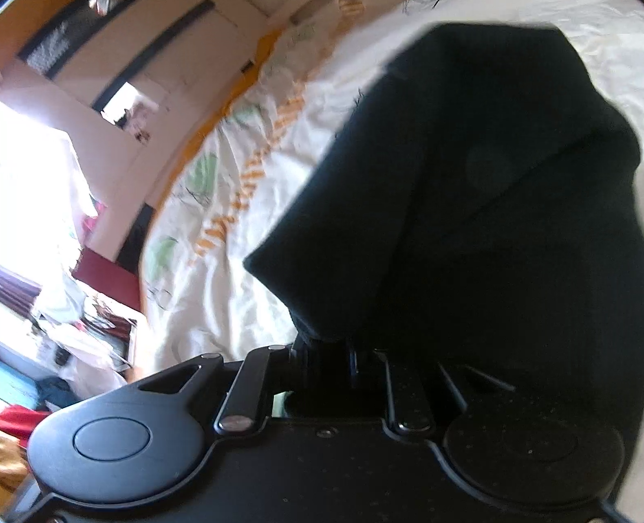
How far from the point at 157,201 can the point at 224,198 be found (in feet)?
1.326

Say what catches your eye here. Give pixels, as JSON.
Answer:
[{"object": "garment", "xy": [486, 201]}]

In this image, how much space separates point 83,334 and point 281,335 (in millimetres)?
1992

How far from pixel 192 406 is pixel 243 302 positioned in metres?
0.310

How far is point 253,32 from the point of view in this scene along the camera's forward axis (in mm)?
1020

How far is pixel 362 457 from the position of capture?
0.048 metres

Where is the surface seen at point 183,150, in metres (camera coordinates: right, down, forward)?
(-0.473, -0.378, 0.909)

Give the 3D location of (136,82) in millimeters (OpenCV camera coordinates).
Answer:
(-663, -640, 790)

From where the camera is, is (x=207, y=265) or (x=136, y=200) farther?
(x=136, y=200)

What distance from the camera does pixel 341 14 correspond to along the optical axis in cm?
80.9

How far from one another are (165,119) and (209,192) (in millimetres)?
478

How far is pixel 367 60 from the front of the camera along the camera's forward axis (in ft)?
1.599

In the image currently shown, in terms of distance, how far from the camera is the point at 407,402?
6.4 centimetres

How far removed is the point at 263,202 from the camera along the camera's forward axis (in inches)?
19.25

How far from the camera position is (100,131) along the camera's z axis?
0.731m

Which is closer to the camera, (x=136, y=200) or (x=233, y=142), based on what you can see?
(x=233, y=142)

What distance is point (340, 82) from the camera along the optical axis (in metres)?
0.533

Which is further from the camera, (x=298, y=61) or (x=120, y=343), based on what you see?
(x=120, y=343)
